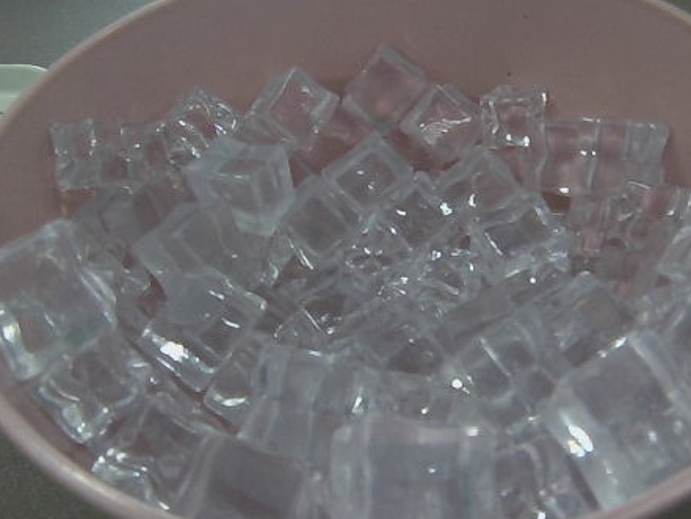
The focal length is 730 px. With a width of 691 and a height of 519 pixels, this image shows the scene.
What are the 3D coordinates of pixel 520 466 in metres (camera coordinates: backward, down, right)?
(-0.133, 0.038, 0.032)

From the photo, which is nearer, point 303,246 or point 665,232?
point 665,232

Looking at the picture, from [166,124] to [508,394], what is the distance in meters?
0.137

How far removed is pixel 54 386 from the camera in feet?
0.481

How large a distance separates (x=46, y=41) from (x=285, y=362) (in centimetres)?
32.0

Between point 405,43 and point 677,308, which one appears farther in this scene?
point 405,43

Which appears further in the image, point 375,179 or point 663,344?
point 375,179

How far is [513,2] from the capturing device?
234 mm

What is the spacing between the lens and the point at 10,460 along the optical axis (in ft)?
0.763

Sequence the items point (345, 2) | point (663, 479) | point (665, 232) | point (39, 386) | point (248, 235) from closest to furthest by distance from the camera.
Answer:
point (663, 479), point (39, 386), point (665, 232), point (248, 235), point (345, 2)

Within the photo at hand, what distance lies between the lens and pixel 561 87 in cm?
23.7

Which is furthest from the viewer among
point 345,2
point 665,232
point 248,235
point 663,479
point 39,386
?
point 345,2

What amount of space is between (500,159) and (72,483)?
6.43 inches

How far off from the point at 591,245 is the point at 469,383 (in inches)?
2.75

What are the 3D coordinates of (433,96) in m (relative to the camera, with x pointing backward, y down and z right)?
(-0.246, -0.056, 0.030)

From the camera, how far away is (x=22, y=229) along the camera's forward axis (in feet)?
0.604

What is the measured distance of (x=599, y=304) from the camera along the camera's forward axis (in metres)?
0.176

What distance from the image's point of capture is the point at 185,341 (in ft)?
0.584

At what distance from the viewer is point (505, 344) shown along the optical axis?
0.170 m

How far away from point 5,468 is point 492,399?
156 mm

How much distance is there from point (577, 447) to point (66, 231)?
0.114 metres

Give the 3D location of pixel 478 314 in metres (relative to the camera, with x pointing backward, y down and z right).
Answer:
(-0.199, 0.015, 0.037)

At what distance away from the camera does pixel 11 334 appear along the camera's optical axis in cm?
14.7
